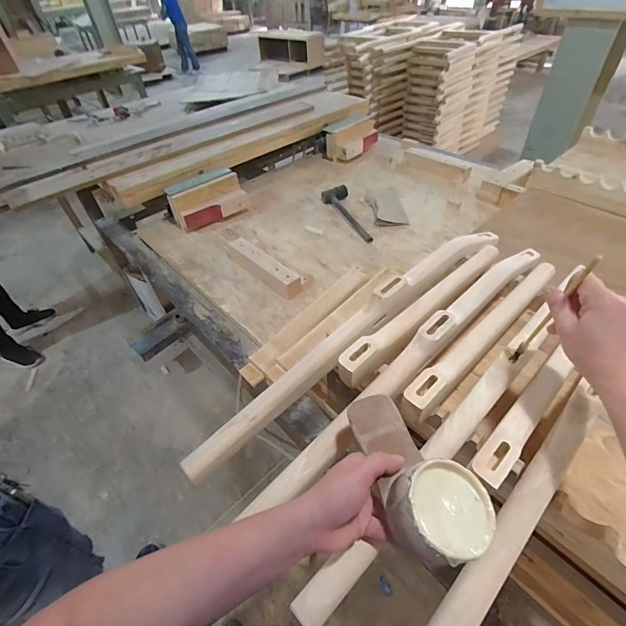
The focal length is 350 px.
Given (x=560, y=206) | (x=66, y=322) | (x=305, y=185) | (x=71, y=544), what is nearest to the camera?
(x=71, y=544)

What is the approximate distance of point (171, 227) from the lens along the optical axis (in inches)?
50.92

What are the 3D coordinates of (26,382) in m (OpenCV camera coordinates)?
(-1.349, 0.329, 1.665)

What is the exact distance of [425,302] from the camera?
1.899 ft

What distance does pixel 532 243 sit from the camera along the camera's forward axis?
2.700ft

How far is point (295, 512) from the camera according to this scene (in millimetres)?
316

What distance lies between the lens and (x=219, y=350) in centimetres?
90.0

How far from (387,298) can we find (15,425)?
5.327 ft

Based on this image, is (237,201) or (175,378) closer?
(237,201)

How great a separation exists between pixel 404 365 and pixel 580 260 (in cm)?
55.7

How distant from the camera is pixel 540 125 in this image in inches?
69.79

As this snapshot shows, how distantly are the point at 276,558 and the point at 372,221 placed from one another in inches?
42.74

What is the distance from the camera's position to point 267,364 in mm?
691

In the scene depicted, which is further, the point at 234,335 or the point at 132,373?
the point at 132,373

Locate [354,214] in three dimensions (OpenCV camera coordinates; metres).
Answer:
(0.147, -0.352, 1.258)

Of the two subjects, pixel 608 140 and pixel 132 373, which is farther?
pixel 132 373

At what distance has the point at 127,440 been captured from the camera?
1.51 meters

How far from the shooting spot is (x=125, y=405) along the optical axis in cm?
163.2

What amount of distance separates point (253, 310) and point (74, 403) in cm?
121.2

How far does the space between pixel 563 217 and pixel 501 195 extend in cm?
32.0

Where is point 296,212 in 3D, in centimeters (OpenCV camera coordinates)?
(-5.9, -36.5, 128.8)

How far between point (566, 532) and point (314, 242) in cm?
93.3

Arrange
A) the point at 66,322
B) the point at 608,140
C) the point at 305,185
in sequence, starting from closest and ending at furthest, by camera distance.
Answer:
the point at 608,140
the point at 305,185
the point at 66,322
